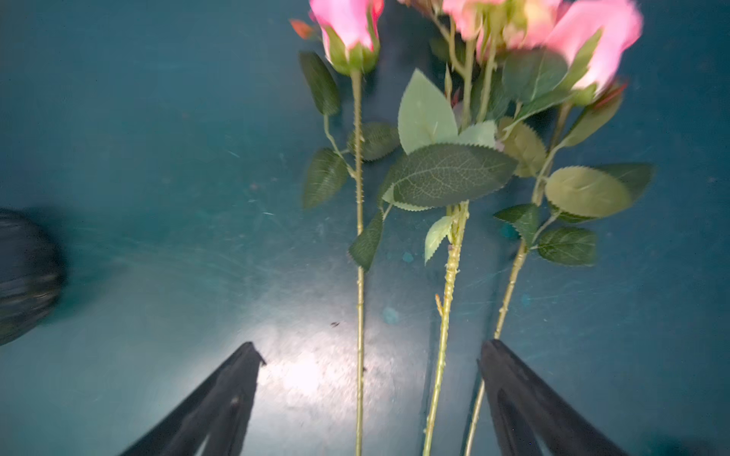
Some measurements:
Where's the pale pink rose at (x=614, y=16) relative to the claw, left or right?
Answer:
Right, I think.
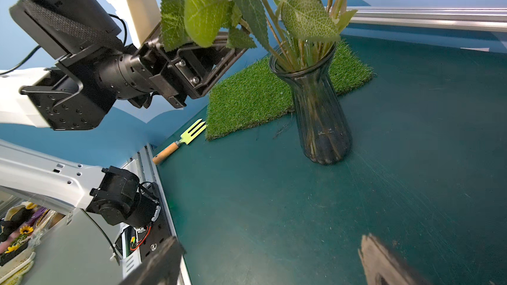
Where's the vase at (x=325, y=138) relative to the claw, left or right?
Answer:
Right, I think.
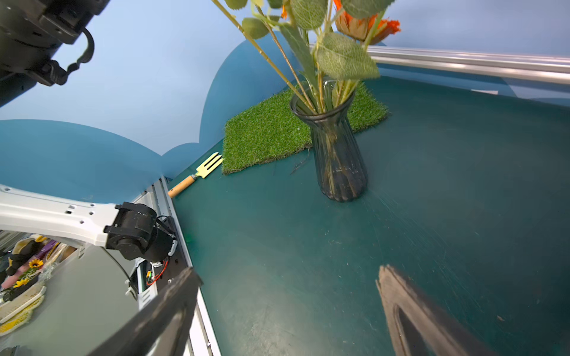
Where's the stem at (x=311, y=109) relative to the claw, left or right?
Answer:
Right, I think.
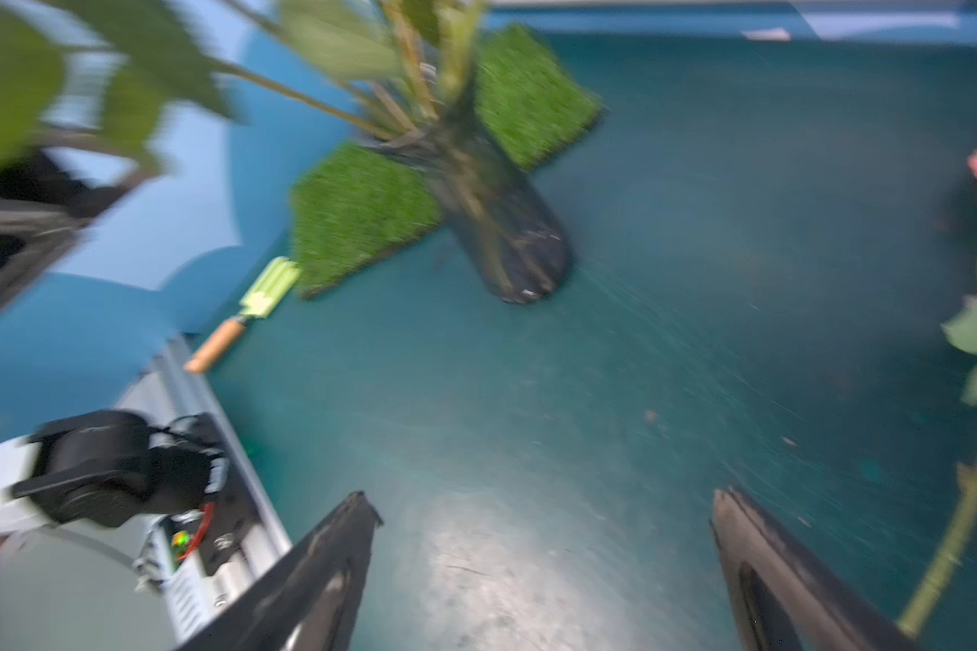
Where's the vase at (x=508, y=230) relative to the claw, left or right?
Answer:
Left, I think.
